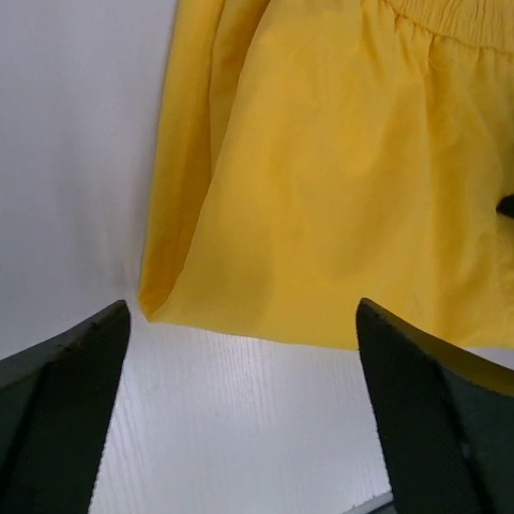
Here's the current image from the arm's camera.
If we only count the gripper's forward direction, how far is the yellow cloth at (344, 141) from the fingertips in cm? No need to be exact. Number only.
14
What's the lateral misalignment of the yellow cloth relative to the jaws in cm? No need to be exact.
7 right
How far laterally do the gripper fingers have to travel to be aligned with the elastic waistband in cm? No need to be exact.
19 right
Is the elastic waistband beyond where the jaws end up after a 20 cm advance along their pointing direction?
yes
